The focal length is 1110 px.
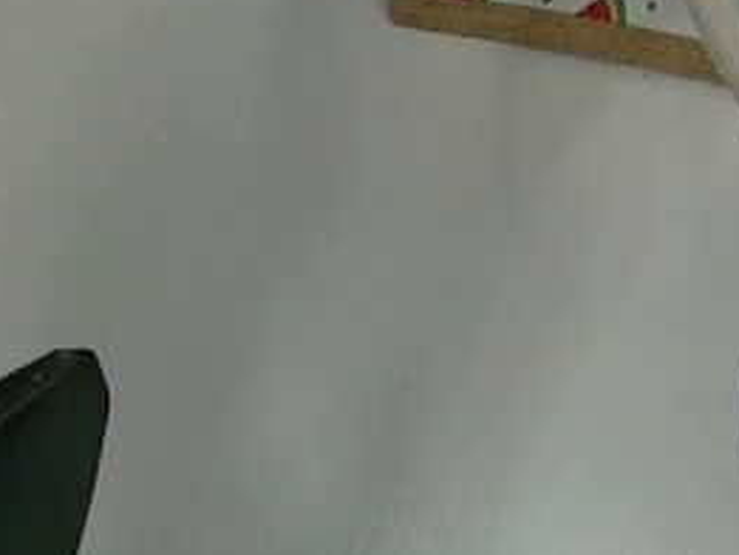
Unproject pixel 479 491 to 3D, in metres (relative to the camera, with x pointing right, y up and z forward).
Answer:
(0.037, -0.071, 0.374)

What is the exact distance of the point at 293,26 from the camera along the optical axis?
386 millimetres

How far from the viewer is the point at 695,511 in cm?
38.2

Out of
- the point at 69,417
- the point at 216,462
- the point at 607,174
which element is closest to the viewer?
the point at 69,417

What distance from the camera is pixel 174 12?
1.249 ft

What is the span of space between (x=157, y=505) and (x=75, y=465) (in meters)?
0.227

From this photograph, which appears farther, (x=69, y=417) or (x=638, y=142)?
(x=638, y=142)

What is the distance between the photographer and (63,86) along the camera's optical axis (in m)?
0.373

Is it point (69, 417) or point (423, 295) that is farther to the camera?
point (423, 295)

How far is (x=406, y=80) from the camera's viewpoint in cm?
38.8

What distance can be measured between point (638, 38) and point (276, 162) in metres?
0.137

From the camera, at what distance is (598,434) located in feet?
1.250

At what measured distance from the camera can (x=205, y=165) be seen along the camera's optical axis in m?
0.376

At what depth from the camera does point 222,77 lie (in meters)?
0.380

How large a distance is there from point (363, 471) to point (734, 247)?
15.6 cm

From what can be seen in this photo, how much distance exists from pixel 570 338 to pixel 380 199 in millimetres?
82

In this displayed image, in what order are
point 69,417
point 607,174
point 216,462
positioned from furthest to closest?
point 607,174, point 216,462, point 69,417

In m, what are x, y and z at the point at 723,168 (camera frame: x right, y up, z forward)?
(0.130, 0.040, 0.399)

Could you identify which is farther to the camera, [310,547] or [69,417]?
[310,547]

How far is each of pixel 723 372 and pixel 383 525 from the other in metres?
0.132

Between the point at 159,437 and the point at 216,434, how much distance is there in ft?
0.059

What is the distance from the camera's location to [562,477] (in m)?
0.378

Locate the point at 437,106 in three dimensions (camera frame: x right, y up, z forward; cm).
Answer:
(2.4, 6.1, 38.9)
